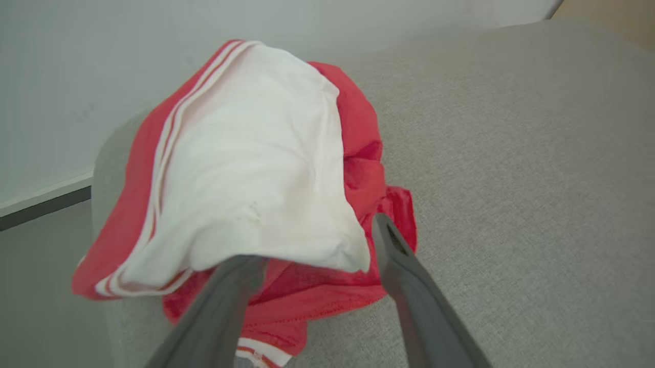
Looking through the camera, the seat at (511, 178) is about 198 millimeters away.
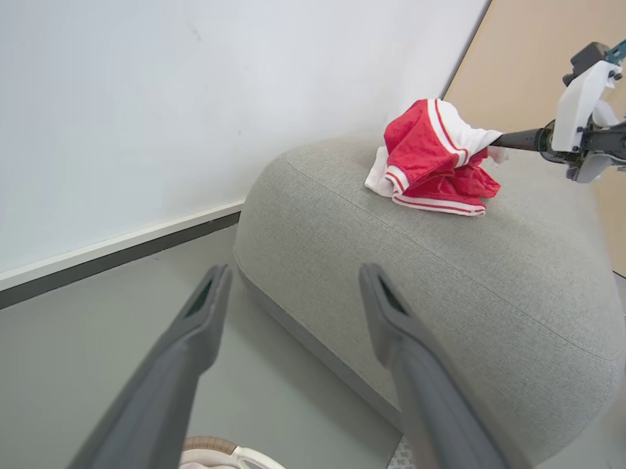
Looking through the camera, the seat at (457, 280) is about 388 millimeters away.
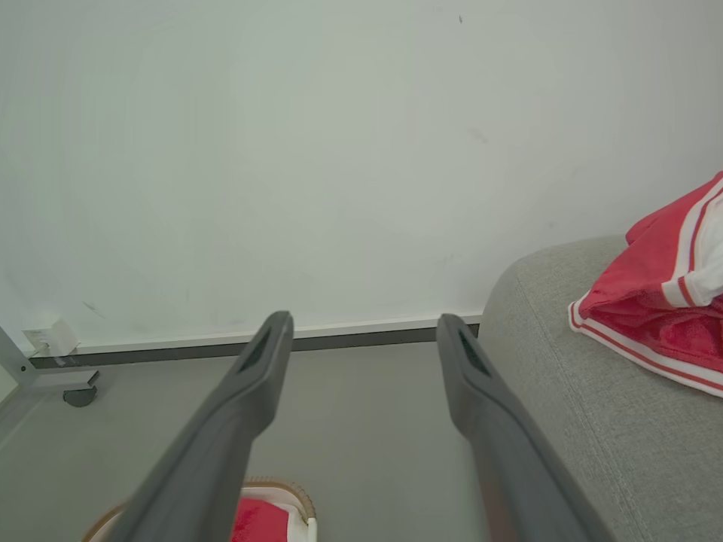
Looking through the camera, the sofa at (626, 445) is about 227 millimeters away.
